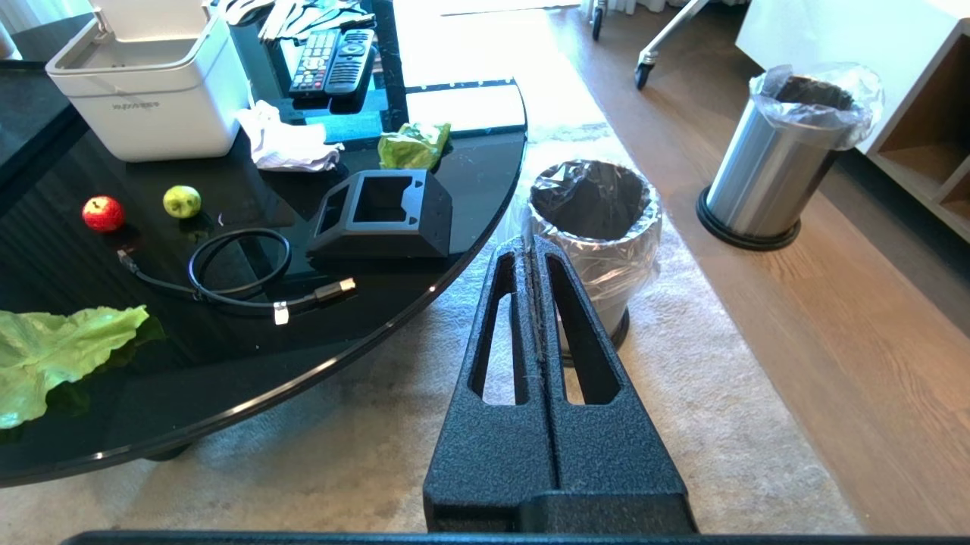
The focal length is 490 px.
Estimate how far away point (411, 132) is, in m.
0.611
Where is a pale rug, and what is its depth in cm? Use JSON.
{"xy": [314, 470], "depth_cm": 78.0}
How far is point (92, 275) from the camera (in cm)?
47.0
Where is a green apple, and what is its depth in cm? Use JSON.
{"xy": [183, 199], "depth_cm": 50.2}
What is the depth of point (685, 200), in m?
1.220
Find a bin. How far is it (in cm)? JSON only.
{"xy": [813, 108], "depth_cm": 86.8}
